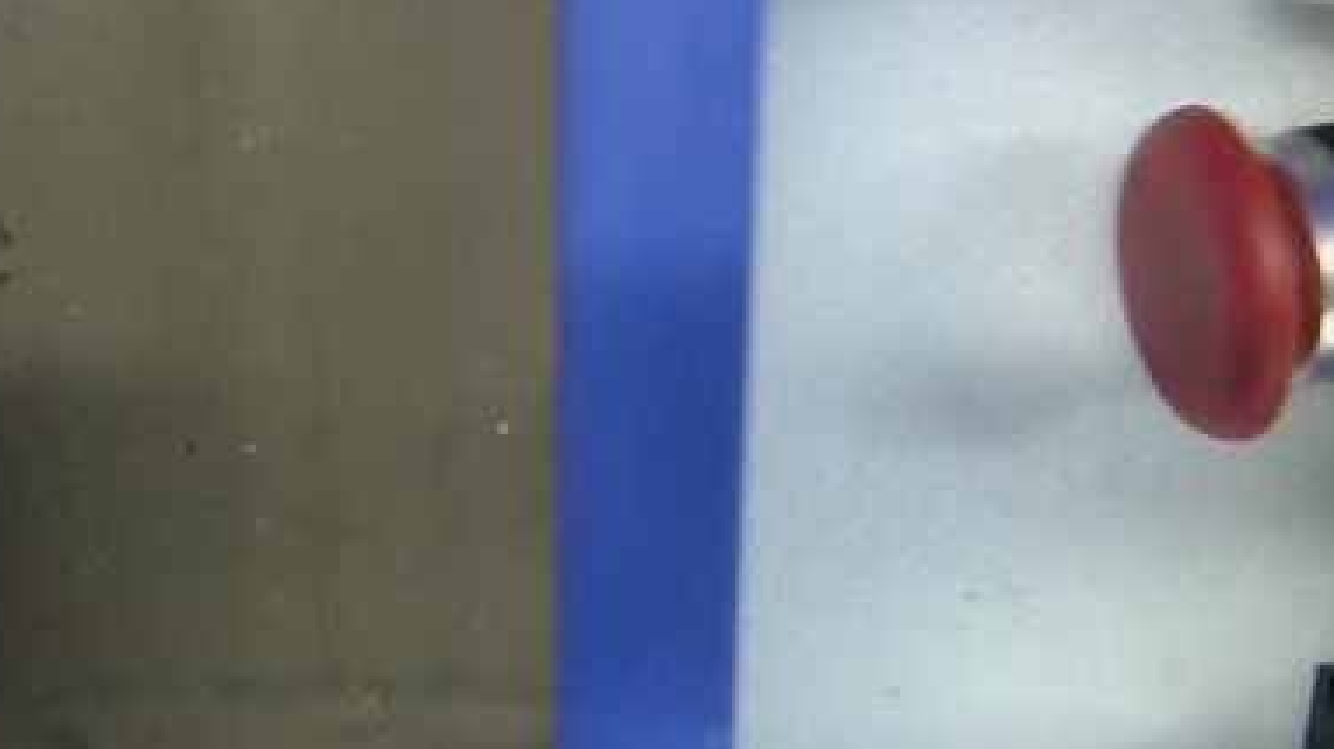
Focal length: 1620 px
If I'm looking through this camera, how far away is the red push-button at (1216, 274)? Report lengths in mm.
206 mm.
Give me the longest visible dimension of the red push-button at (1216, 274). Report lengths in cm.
4 cm.
